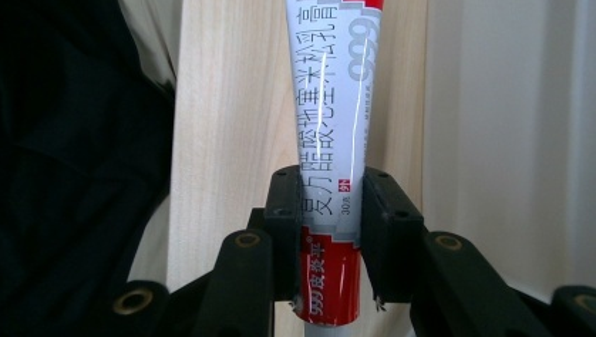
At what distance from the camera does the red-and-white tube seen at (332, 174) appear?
8.9 centimetres.
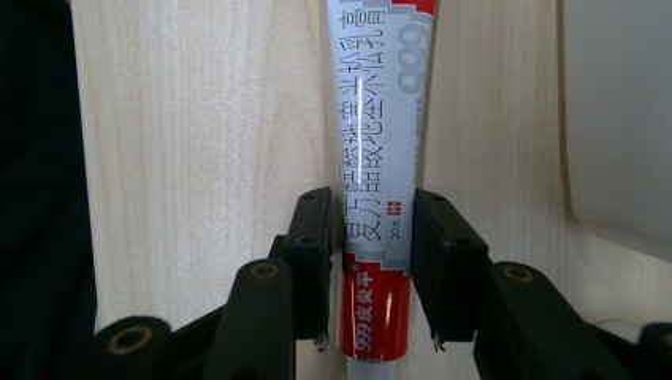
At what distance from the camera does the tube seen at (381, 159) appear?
8.0 centimetres.
